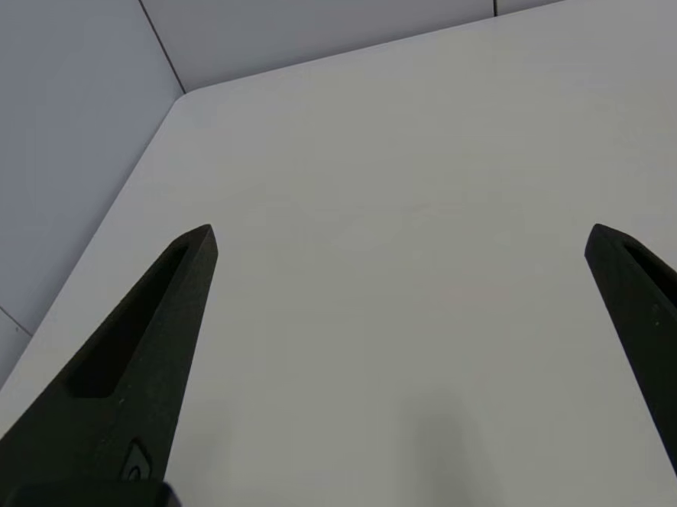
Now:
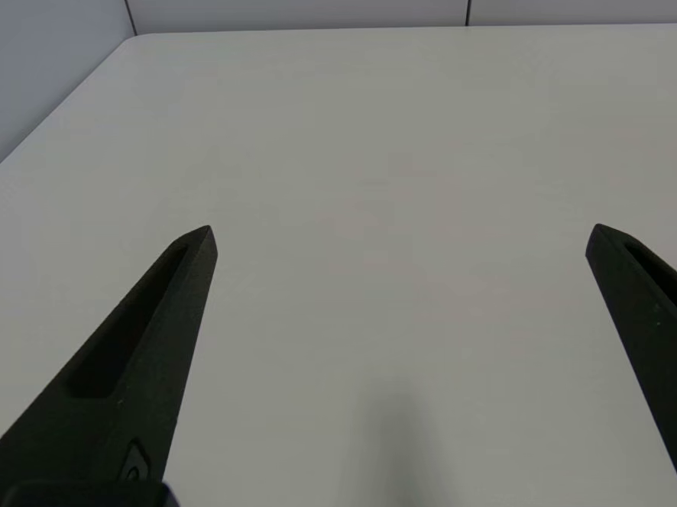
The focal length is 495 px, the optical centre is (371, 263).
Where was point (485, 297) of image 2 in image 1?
[543, 316]
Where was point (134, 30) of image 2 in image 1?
[183, 89]
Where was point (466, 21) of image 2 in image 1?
[494, 11]
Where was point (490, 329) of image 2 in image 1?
[551, 350]
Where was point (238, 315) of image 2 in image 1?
[308, 365]
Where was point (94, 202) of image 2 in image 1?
hidden
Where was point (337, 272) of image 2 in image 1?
[395, 309]
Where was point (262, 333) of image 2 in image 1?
[332, 380]
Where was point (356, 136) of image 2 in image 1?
[398, 160]
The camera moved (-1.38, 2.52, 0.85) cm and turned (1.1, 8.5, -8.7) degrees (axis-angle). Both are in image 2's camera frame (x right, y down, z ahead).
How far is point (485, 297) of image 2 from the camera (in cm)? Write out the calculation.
Match in image 1: (543, 316)
Lens distortion: small
Without the rotation = (543, 316) rotated by (-1.1, -8.5, 8.7) degrees = (455, 343)
Disparity in y = 343 − 297 = 46 px
Pixels from centre = 343 − 263 = 80 px
Depth = (focal length × move down − pixels from centre × move ahead) / disparity = (495 × 2.52 − 80 × 0.85) / 46 = (1247.4 − 68) / 46 = 1179.4 / 46 = 25.6 cm
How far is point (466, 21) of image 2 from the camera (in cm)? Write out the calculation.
Match in image 1: (494, 11)
Lens distortion: small
Without the rotation = (494, 11) rotated by (-1.1, -8.5, 8.7) degrees = (452, 45)
Disparity in y = 45 − 21 = 24 px
Pixels from centre = 45 − 263 = -218 px
Depth = (focal length × move down − pixels from centre × move ahead) / disparity = (495 × 2.52 − (-218) × 0.85) / 24 = (1247.4 − (-185.3)) / 24 = 1432.7 / 24 = 59.7 cm
